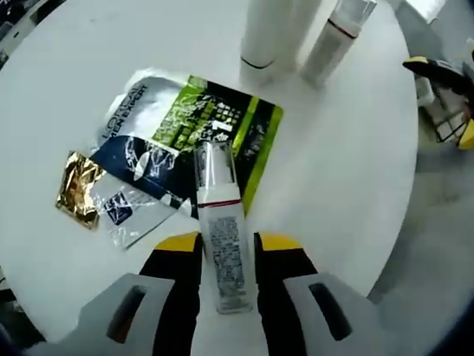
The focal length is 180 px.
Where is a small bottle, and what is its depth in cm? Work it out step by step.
Location: (218, 196)
Edge pixels: (201, 231), (244, 223)
Apparent size = √((244 - 201)² + (231 - 223)²) = 44 px
Physical size ≈ 2.6 cm
Distance = focal length × physical size / apparent size = 180 × 2.6 / 44 = 10.6 cm
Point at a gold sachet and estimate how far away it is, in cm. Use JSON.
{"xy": [81, 173], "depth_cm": 13.7}
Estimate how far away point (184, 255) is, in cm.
8.2
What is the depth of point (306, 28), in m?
0.130
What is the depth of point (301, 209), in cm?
13.9
